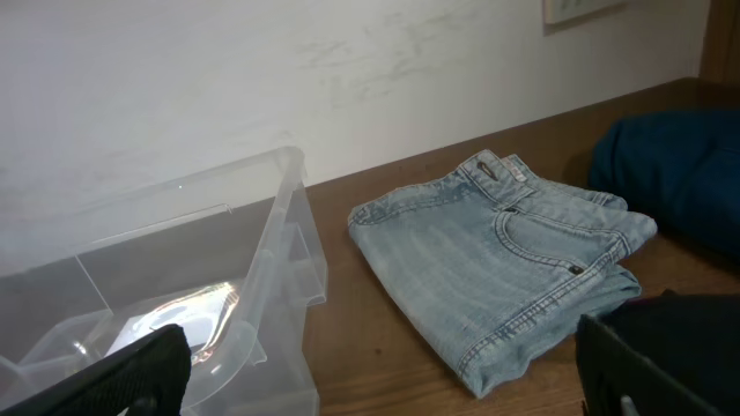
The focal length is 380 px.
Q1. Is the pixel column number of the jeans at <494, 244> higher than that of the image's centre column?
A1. yes

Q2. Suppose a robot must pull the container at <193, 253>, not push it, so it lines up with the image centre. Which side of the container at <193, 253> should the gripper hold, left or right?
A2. right

